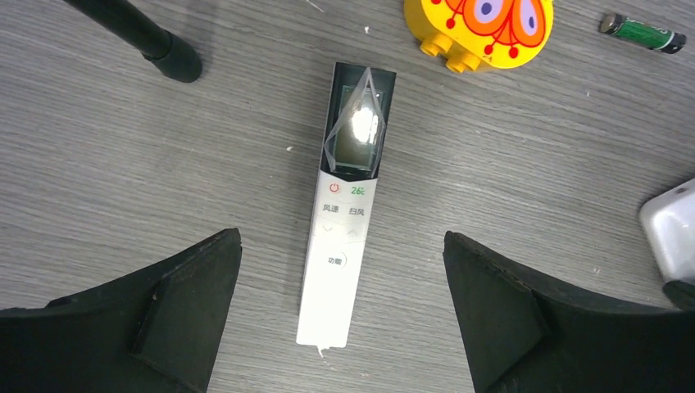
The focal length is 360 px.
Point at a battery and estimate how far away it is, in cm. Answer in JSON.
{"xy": [657, 38], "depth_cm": 18.2}
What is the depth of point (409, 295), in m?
0.223
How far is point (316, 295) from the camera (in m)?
0.189
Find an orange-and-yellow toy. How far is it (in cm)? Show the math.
Location: (486, 33)
Edge pixels: (415, 36), (548, 36)
Span in pixels = 548 - 415 = 133 px
Real span ≈ 5.9 cm
Distance = focal length * real span / span in pixels = 360 * 5.9 / 133 = 16.0 cm
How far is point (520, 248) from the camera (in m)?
0.220
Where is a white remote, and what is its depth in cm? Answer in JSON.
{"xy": [363, 85], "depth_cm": 16.1}
